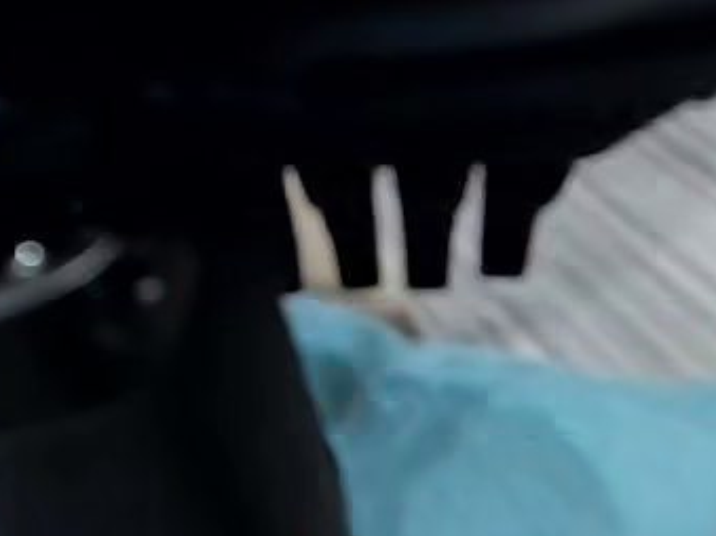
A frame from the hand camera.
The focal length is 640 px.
Query: Estimate how far from the lens the point at (294, 271) is. (in m)
Result: 0.100 m
Query: Along the viewing direction, how far away is the point at (250, 482) in m?
Result: 0.064 m
Query: Tell me the distance between the camera and the point at (216, 433). (in m)
Result: 0.061 m
Query: Need the closer of the point at (480, 41) and the point at (442, 431) to the camera.
Result: the point at (480, 41)
Query: Which of the point at (328, 36) and the point at (685, 461) is at the front, depth-wise?
Result: the point at (328, 36)
